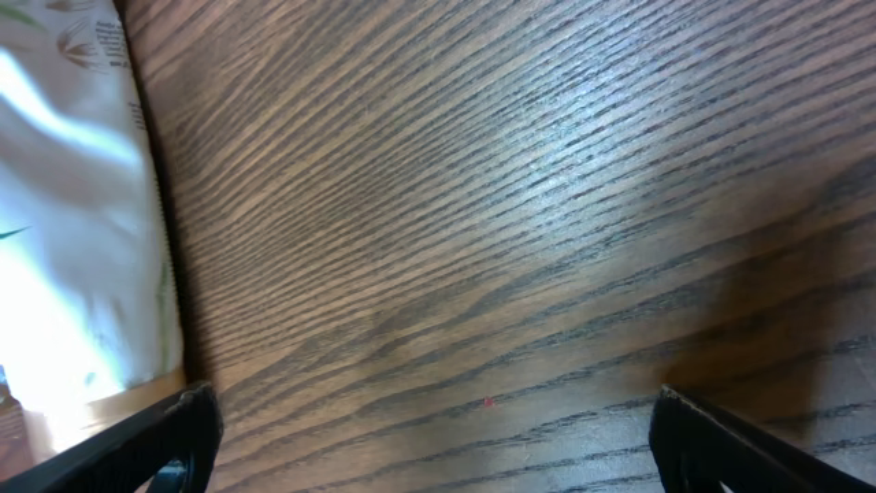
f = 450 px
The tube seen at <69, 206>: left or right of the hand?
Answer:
Left
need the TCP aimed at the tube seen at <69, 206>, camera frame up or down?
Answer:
Up
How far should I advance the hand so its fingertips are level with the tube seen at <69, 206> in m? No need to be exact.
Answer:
Around 0.07 m
